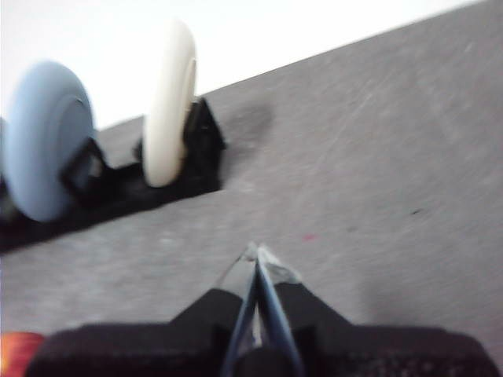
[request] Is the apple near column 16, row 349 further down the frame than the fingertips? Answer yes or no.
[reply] Yes.
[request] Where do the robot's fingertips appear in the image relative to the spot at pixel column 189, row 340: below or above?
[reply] Above.
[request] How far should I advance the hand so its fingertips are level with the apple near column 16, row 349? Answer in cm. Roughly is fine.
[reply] 6
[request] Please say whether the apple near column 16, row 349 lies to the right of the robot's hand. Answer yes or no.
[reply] No.
